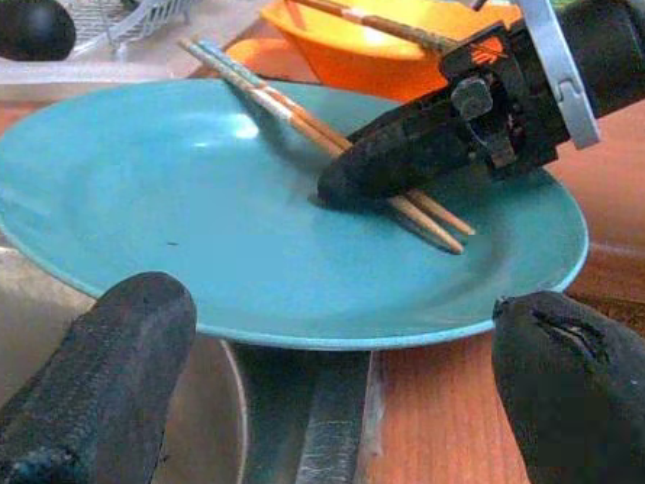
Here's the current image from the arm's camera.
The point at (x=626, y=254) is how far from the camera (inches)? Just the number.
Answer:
11.7
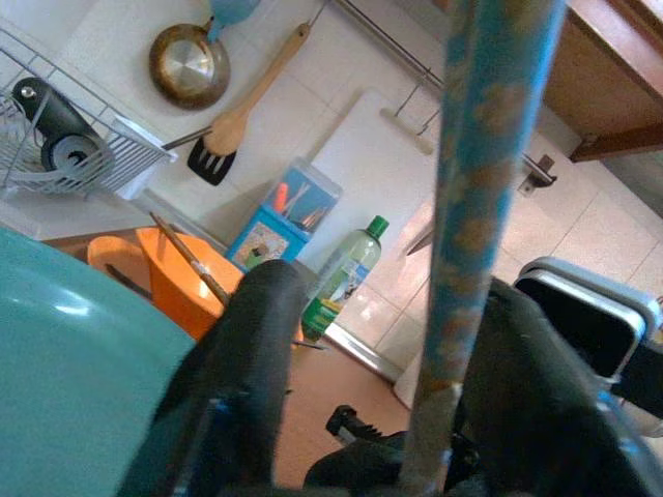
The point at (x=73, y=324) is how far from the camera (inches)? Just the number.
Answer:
9.9
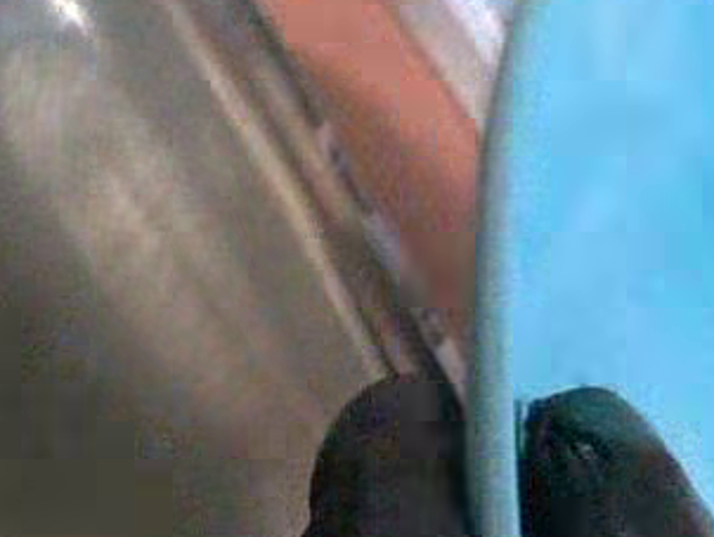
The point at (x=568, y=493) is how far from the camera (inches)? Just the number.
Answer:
2.9
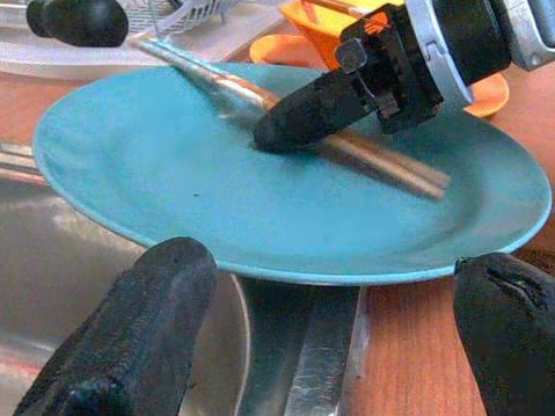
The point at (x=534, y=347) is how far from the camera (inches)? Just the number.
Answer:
2.7
